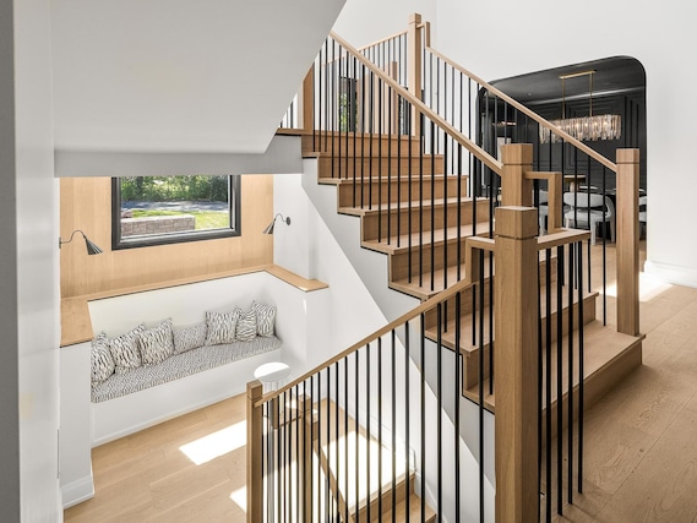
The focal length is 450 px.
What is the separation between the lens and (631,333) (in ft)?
8.13

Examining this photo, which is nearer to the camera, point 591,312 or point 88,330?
point 591,312

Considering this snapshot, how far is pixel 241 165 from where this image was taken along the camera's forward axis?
3315mm

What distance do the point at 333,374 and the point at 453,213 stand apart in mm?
2223

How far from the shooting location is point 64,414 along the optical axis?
329cm

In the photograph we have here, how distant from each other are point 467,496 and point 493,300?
1823mm

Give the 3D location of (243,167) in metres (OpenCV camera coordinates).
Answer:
(-0.77, -0.69, 3.31)

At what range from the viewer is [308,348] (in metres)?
5.03

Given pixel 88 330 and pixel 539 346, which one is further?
pixel 88 330

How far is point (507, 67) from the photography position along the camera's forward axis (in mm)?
5352

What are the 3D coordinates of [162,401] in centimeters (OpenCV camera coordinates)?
(-185, 139, 449)

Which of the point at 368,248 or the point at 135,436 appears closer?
the point at 368,248

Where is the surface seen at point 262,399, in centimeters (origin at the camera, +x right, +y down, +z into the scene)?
(-58, 93, 304)

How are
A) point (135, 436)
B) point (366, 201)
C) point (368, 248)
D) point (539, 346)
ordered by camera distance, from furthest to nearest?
point (135, 436) → point (366, 201) → point (368, 248) → point (539, 346)

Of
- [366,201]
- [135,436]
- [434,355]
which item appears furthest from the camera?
[135,436]

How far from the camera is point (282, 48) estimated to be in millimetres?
2147

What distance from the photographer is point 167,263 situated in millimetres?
5214

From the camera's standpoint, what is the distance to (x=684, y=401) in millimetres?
2099

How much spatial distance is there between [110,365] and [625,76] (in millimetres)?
7463

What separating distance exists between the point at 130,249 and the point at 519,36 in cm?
498

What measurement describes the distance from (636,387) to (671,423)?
11.6 inches

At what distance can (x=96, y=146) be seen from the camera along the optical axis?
2732mm

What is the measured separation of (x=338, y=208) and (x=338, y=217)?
5 centimetres
